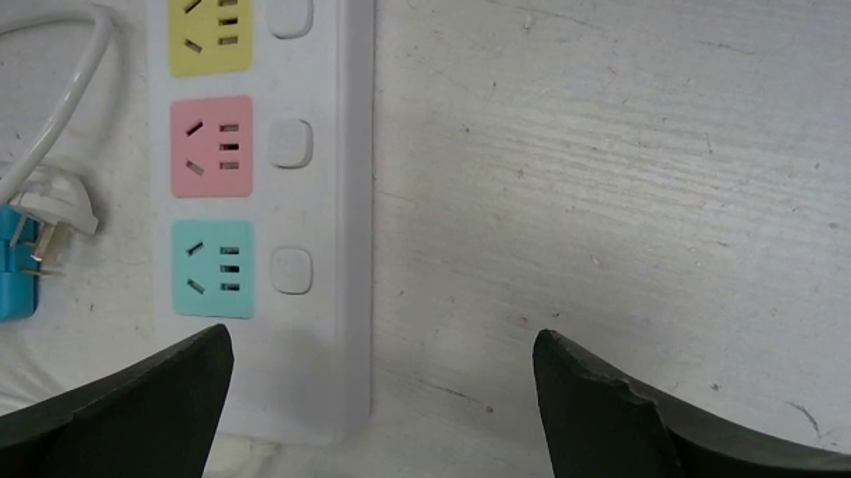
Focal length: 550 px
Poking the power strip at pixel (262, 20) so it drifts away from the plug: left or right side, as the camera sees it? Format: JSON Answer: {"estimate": "left"}
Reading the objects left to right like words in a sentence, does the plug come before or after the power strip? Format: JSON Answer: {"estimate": "before"}
